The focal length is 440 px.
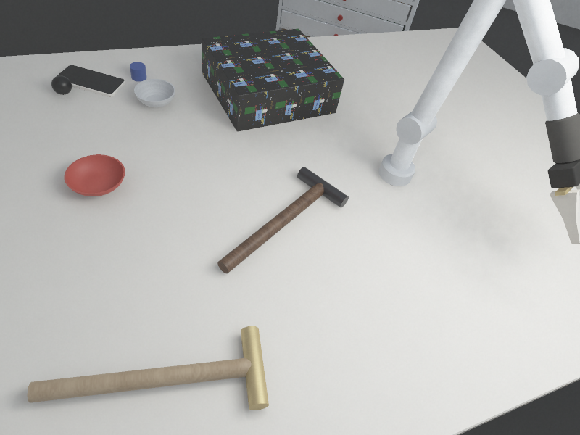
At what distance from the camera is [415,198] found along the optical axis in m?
0.899

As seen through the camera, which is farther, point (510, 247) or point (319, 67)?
point (319, 67)

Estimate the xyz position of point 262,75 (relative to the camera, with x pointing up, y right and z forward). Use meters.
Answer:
(0.307, -0.060, 0.944)

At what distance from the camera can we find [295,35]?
1.082m

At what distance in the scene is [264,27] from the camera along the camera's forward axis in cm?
253.2

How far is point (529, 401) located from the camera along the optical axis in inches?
25.63

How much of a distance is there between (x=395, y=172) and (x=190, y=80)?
54.5 centimetres

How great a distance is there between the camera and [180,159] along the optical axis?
0.876 m

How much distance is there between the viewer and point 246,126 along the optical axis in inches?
37.64

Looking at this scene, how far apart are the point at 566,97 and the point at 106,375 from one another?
2.495 feet

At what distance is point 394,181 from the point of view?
900 millimetres

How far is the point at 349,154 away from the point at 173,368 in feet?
1.919

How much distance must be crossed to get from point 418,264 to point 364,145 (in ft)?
1.071

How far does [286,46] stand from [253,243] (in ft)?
1.792

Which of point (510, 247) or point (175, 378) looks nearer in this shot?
point (175, 378)

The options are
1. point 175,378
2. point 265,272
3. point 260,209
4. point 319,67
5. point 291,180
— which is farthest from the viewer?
point 319,67

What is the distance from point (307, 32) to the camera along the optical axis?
231.1 centimetres

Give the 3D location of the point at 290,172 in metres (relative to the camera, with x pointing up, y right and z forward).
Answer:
(0.092, 0.001, 0.896)

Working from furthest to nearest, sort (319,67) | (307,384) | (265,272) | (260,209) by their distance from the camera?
1. (319,67)
2. (260,209)
3. (265,272)
4. (307,384)

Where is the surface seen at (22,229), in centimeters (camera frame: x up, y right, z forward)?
(-2.0, -44.3, 72.0)

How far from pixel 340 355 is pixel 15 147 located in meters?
0.716

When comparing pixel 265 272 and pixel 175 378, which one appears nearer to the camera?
pixel 175 378

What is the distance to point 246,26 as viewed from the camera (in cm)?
251.5
